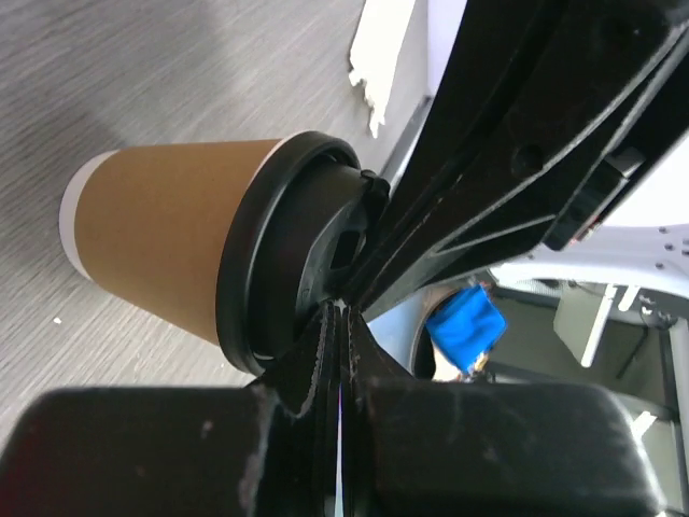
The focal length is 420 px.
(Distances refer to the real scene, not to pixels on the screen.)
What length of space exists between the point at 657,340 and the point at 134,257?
549.1 centimetres

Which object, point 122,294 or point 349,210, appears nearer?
point 349,210

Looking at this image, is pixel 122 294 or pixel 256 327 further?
pixel 122 294

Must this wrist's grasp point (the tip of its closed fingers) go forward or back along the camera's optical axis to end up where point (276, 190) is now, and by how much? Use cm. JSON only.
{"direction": "back", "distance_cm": 2.8}

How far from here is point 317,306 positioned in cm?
13.7

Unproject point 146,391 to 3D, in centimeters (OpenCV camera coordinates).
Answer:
(-1.6, 1.1, 3.4)

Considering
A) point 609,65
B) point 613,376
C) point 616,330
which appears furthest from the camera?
point 616,330

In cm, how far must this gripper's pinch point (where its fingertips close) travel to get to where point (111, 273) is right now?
8.1

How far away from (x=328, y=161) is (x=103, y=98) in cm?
9.9

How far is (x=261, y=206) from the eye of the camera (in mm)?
119

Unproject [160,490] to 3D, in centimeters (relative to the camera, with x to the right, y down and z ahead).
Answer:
(-1.3, 1.6, 2.9)

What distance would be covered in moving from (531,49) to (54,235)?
17.3 centimetres

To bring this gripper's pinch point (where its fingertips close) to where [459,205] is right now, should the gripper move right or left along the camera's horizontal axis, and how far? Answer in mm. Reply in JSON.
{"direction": "right", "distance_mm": 37}

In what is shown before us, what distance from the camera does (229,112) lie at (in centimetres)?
23.9

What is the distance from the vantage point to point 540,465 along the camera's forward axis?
30mm

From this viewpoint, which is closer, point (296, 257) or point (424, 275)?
point (296, 257)

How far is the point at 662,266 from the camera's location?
37.1 centimetres

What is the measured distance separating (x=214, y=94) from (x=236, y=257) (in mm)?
146

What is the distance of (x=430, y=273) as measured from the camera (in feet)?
0.520

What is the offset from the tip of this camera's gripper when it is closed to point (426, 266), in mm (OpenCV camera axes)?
(32, -16, 1)

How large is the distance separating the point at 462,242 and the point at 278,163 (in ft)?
0.218

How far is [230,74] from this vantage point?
0.235 meters

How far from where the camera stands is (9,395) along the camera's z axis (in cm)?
15.5

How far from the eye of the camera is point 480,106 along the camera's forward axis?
118 millimetres

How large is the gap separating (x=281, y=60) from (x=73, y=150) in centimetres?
16.0

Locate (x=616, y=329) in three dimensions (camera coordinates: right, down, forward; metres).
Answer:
(3.049, 0.768, 4.714)

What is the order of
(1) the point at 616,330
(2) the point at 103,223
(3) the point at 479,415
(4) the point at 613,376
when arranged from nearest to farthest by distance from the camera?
1. (3) the point at 479,415
2. (2) the point at 103,223
3. (4) the point at 613,376
4. (1) the point at 616,330
